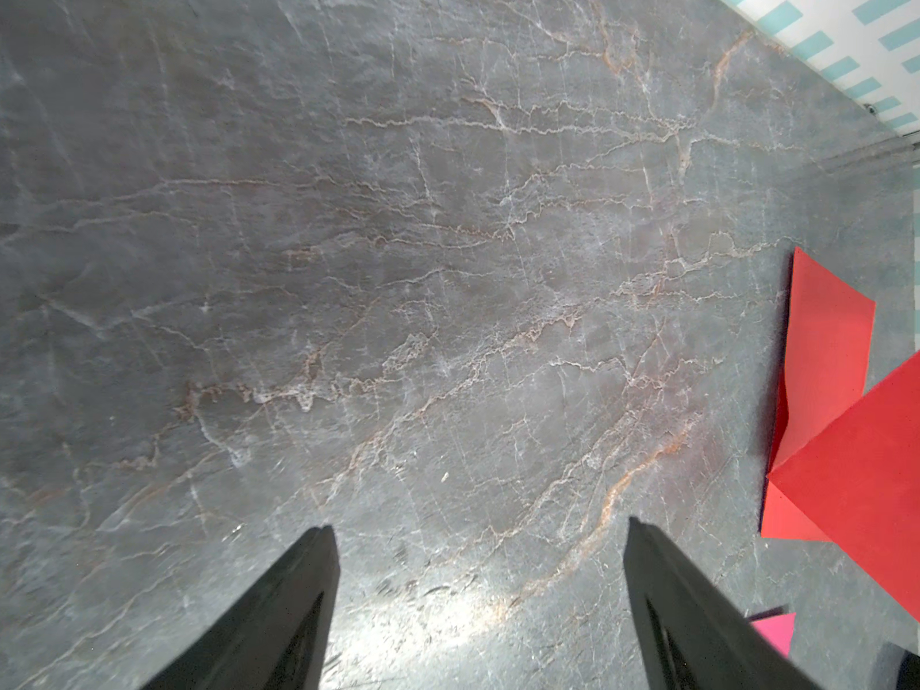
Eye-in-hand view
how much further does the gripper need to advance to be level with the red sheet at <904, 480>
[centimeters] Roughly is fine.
Looks like 10 centimeters.
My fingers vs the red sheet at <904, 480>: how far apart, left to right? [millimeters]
From here, 248 millimeters to the right.
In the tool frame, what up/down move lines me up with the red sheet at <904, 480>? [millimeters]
It's 82 millimeters down in the gripper's frame.
